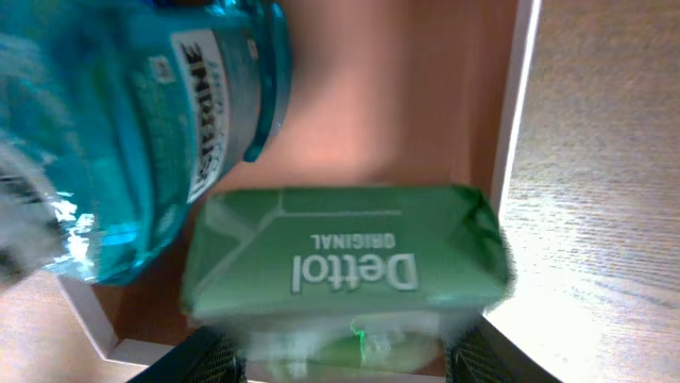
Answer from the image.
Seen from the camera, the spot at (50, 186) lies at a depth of 6.5 cm.
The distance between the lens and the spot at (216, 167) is 12.9 cm.
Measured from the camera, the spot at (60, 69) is 6.6 cm away.
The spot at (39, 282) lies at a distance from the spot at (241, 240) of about 38.1 cm.
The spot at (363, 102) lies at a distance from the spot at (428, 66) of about 3.8 cm.
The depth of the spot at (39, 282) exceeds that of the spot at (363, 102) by 13.4 cm.
